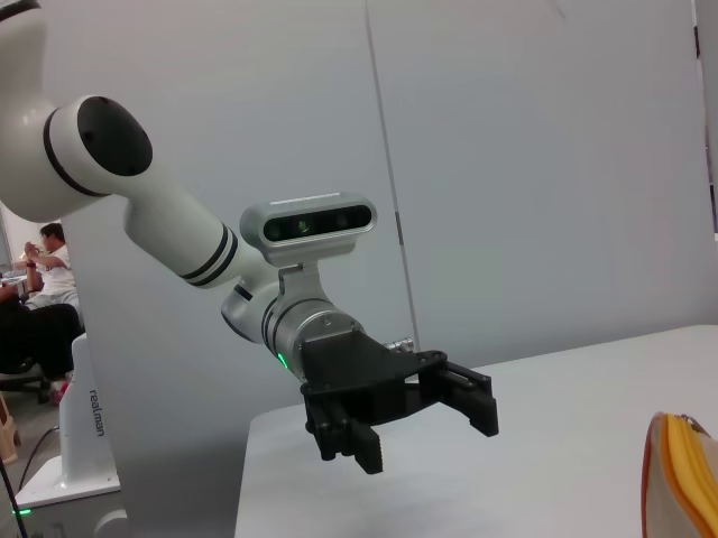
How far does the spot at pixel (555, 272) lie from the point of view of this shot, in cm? 92.6cm
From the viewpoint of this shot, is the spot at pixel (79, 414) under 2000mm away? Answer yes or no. yes
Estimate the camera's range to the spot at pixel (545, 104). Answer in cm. 89.5cm
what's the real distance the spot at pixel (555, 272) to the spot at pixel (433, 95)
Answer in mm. 290mm
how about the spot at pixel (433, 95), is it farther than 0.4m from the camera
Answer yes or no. yes
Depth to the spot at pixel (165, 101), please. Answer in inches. 32.9in
